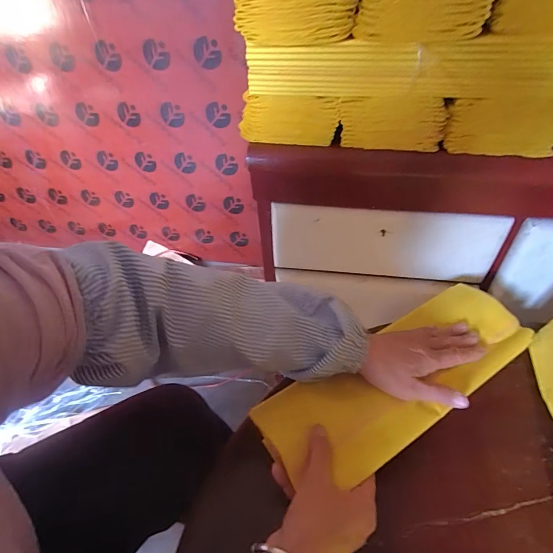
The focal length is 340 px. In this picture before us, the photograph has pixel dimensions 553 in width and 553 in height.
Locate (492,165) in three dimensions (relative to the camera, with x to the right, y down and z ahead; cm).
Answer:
(25.9, -13.3, 41.8)

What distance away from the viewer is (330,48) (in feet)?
1.214

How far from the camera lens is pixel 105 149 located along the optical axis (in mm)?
1084

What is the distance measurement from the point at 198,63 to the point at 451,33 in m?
0.693

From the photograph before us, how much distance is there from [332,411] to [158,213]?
106.9 cm

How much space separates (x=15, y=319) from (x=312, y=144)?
0.373 meters

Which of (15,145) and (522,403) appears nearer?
(522,403)

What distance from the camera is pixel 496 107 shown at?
37.7 centimetres

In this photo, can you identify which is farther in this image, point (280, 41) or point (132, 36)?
point (132, 36)

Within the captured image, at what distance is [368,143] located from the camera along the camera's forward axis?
0.429 m

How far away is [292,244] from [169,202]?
78.5 centimetres

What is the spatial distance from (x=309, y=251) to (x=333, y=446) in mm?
306

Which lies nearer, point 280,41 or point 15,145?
point 280,41

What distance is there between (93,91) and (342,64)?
870mm

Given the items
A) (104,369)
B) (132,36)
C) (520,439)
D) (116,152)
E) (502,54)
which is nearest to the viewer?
(104,369)

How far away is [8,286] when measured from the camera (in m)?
0.209

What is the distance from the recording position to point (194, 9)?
73.5 cm

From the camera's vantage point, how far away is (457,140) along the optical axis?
0.408m

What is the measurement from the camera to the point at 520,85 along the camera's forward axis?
0.358m

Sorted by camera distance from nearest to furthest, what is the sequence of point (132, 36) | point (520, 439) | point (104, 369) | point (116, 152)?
point (104, 369)
point (520, 439)
point (132, 36)
point (116, 152)

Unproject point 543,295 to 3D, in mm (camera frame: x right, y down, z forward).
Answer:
(411, 30, 539)

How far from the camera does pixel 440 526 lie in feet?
1.119

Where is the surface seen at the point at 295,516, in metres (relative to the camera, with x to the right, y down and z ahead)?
(0.015, 0.196, 0.282)
